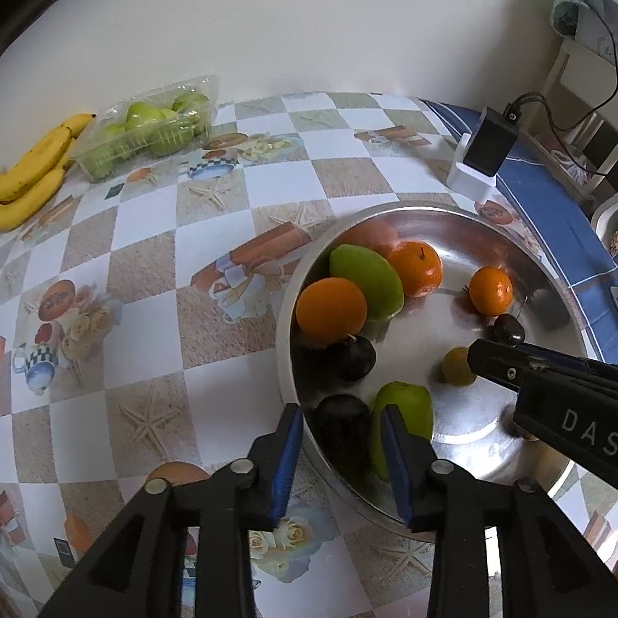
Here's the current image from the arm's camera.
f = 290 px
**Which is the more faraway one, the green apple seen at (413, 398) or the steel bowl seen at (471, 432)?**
the steel bowl

